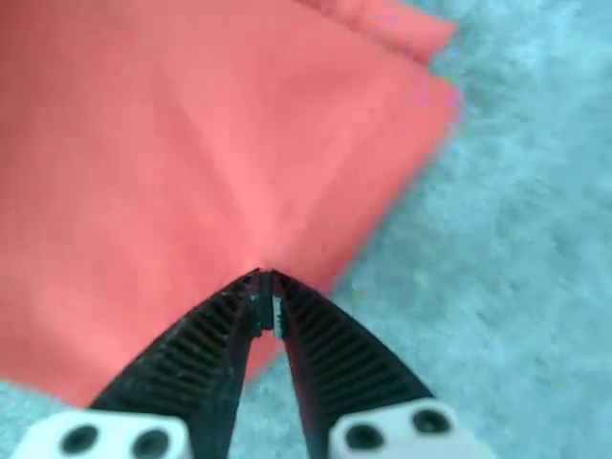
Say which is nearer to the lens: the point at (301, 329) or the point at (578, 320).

the point at (301, 329)

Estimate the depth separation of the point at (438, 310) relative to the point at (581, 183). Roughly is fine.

24 mm

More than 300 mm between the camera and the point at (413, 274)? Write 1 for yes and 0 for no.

0

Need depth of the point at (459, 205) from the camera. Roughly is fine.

137 mm

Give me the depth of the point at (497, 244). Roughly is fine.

143 mm

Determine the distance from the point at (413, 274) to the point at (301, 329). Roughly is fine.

58 mm

